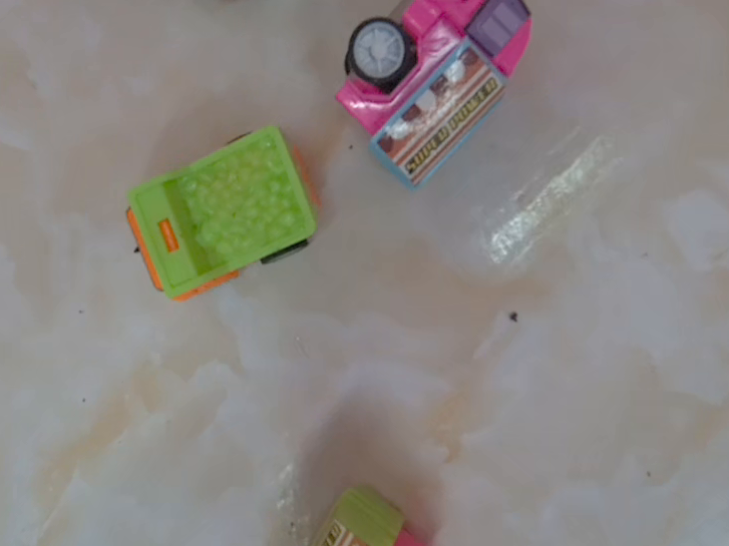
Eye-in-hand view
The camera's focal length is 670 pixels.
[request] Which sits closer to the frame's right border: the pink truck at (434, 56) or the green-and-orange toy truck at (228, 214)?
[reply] the pink truck
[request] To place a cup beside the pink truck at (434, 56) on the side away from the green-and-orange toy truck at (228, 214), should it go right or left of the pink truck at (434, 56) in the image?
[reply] right
